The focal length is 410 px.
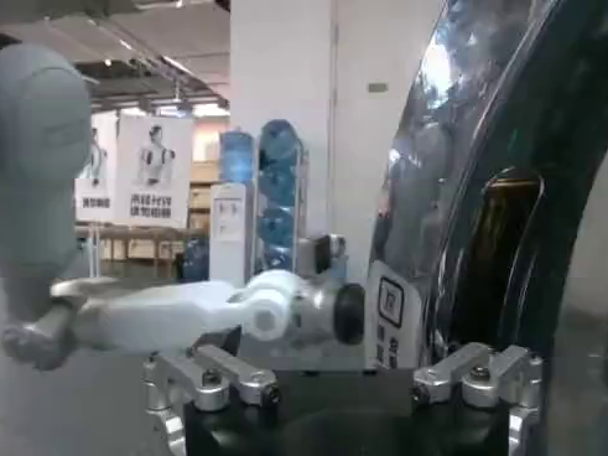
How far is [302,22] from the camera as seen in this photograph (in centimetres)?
363.1

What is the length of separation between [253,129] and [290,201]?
880mm

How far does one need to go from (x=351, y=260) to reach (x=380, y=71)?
1659mm

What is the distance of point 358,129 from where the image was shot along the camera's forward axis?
3532 mm

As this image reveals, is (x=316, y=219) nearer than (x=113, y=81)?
Yes

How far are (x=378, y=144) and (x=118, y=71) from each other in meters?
4.945

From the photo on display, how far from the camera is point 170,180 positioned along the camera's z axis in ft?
10.935

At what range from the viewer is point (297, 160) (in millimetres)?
3397

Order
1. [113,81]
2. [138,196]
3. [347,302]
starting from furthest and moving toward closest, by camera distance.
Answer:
[113,81], [138,196], [347,302]

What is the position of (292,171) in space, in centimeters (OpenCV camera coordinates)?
(-9.1, -46.7, 337.0)

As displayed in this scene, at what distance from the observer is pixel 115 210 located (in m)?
3.219

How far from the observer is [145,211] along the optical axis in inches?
129.78

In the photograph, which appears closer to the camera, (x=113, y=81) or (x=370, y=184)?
(x=370, y=184)

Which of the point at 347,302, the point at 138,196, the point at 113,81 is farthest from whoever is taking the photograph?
the point at 113,81

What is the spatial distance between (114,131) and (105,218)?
68.9 centimetres

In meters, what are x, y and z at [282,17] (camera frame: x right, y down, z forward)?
(-0.190, -1.905, 3.675)

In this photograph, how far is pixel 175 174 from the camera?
334.1 centimetres

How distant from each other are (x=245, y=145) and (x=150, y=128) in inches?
31.51

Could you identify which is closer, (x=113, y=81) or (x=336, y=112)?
(x=336, y=112)

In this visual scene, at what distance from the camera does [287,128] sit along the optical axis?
338.6 cm

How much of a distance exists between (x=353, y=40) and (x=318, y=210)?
59.71 inches

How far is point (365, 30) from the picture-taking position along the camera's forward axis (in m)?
3.506

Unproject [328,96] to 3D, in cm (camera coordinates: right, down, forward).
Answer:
(22.1, -116.6, 358.3)
